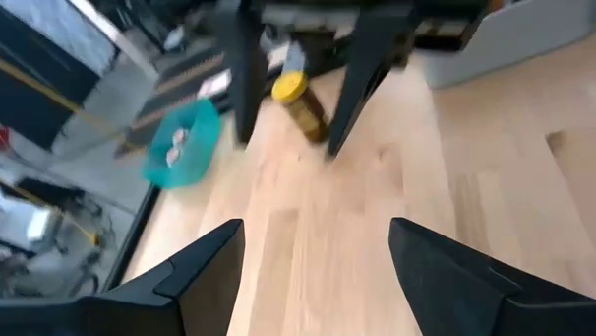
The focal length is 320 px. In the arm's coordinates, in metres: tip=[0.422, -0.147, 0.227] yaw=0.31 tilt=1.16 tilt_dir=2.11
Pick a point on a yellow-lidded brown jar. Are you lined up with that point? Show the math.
Yellow-lidded brown jar: pixel (293, 94)
Going straight down, the gripper lands: below the picture
Gap right in the picture ≈ -0.060 m
Gap up in the picture ≈ 0.307 m
Picture right, in the arm's axes = (cos(yaw), sin(yaw)) = (cos(0.31), sin(0.31)) = (0.952, 0.305)
Picture up, in the arm's axes = (-sin(yaw), cos(yaw)) = (-0.305, 0.952)
Move = gap right · picture right + gap up · picture up = -0.060 · (0.952, 0.305) + 0.307 · (-0.305, 0.952) = (-0.151, 0.274) m
Goal = tip + move = (0.422, -0.147) + (-0.151, 0.274) = (0.271, 0.127) m
Distance to move = √((-0.151)² + 0.274²) = 0.313 m
Lined up (within 0.02 m)? 0.313 ≥ 0.02, so no
